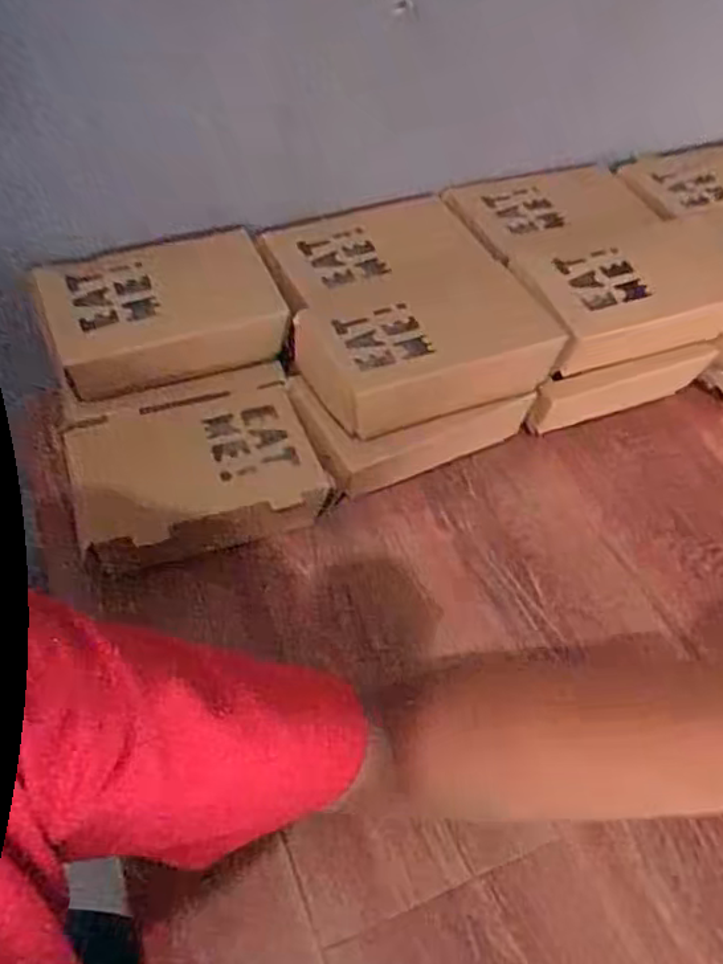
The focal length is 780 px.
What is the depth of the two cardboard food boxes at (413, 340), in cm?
54.4
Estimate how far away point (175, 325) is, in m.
0.508
